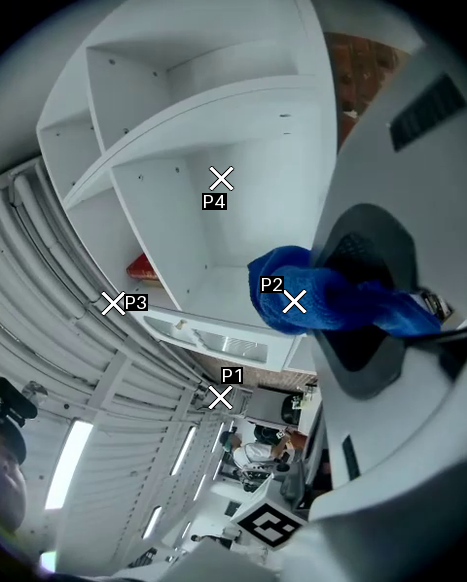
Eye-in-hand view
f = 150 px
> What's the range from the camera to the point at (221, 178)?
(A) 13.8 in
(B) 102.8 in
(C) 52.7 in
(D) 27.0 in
(A)
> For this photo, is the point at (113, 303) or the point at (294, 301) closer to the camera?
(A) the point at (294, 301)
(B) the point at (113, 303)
(A)
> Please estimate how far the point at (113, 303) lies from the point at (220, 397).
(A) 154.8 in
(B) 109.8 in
(A)
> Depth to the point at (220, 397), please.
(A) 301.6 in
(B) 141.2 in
(B)
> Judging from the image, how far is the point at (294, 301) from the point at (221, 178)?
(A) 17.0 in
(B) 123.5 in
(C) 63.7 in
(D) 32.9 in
(A)
